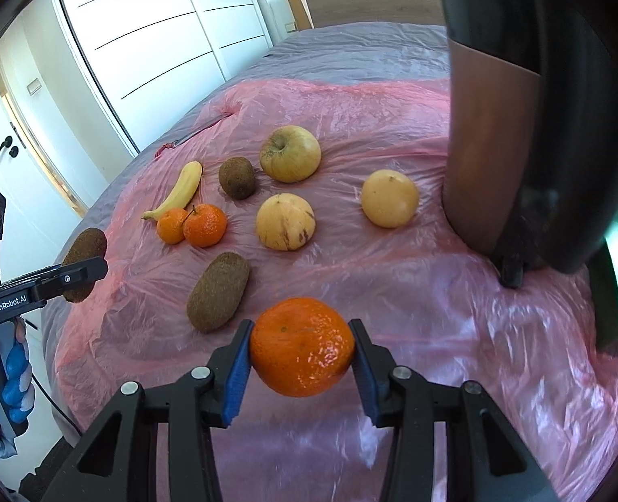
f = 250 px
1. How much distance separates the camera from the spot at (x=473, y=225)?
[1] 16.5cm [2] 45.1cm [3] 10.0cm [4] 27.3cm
[1] 16.5cm
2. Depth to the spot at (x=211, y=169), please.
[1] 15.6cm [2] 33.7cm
[2] 33.7cm
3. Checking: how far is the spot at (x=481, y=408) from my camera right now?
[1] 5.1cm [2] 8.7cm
[1] 5.1cm
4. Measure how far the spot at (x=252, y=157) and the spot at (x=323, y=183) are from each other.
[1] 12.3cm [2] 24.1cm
[1] 12.3cm
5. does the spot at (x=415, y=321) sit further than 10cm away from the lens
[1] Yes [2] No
[1] Yes
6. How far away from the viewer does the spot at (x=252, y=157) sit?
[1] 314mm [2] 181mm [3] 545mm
[1] 314mm
